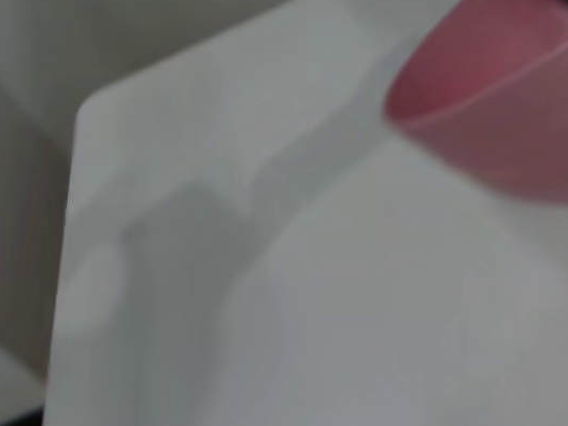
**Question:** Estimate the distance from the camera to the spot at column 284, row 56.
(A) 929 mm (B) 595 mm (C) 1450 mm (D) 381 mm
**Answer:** B

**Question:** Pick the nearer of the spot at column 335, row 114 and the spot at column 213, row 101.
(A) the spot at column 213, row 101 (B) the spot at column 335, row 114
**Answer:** B

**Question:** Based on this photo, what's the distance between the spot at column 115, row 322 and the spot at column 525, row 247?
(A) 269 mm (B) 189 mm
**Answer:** A

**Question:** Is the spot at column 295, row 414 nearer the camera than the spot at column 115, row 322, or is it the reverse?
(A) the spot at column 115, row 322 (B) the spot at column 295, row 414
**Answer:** B

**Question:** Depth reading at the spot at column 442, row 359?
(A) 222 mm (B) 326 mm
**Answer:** B

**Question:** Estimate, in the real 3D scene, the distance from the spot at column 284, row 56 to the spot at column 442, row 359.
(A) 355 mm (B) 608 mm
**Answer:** A

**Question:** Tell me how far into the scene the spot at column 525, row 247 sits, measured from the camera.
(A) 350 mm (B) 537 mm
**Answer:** A

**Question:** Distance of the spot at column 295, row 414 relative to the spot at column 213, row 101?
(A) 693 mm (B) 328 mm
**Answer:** B

